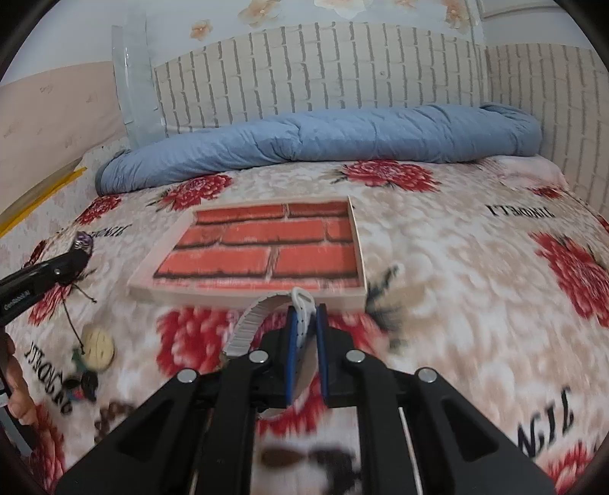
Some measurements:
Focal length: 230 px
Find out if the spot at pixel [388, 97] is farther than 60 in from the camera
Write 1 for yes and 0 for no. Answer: 0
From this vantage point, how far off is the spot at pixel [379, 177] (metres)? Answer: Its depth is about 0.570 m.
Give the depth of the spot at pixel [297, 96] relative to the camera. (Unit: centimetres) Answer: Its depth is about 95.4 cm.
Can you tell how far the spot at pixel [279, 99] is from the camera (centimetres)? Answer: About 96.6 cm.
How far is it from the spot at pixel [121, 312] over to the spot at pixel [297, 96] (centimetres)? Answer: roughly 110.8 cm
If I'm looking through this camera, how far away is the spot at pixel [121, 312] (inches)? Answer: Estimated at 10.5 in.
